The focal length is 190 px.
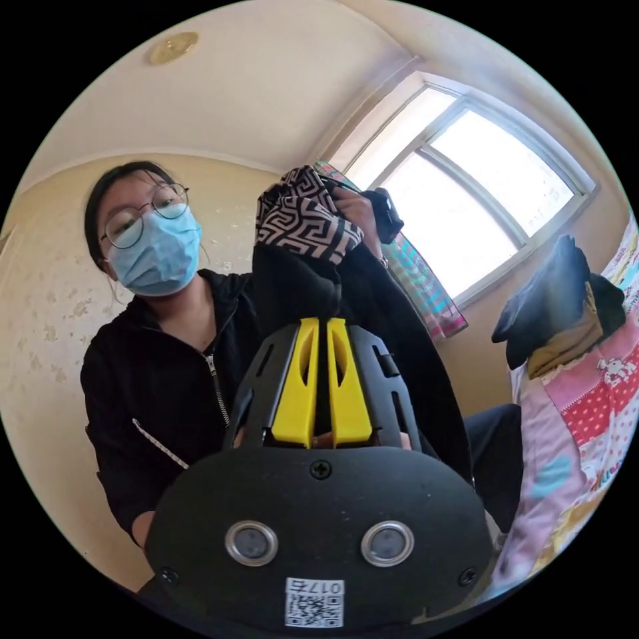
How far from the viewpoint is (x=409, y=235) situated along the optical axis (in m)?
1.355

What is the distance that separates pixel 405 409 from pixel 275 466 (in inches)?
2.05

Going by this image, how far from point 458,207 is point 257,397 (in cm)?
167.8

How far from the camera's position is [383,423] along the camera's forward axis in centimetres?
6.1

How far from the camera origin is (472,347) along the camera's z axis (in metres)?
0.926

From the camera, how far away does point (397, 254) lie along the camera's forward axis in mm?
1055

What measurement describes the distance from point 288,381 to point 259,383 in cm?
1.2

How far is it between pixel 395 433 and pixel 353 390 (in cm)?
2.4

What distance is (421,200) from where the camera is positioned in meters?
1.214

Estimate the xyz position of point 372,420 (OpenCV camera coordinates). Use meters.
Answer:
(0.020, 0.035, 0.063)

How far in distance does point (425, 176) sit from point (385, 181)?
418 mm

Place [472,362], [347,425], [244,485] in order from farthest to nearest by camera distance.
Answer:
1. [472,362]
2. [347,425]
3. [244,485]

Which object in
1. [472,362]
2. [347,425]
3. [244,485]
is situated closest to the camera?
[244,485]

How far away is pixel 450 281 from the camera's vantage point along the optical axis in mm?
1133

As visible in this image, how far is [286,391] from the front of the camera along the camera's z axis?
74 millimetres

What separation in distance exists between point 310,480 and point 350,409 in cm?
3.1

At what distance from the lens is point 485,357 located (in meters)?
0.855

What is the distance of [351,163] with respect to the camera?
5.664ft

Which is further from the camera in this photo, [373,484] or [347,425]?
[347,425]

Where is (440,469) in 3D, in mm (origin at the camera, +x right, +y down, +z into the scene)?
(39, 46, 41)

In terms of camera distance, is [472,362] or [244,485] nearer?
[244,485]

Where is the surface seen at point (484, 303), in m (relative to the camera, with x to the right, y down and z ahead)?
(1.021, -0.138, 0.872)
